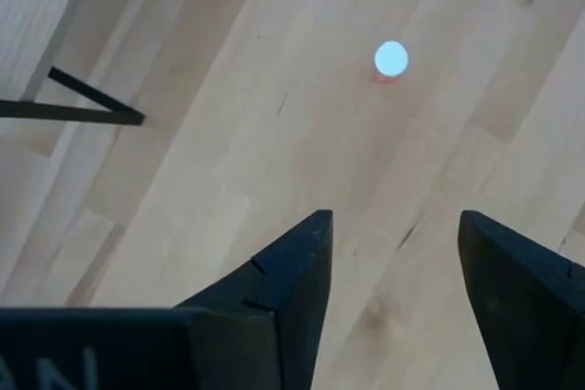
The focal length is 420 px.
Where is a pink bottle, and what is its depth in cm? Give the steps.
Position in the image: (390, 60)
Edges: (391, 40), (391, 81)
Apparent span = 81 - 40 = 41 px
Real span: about 3.3 cm
Depth = focal length * real span / apparent span = 420 * 3.3 / 41 = 33.8 cm
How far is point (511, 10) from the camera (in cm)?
39.3
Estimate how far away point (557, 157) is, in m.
0.407
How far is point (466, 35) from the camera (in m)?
0.394
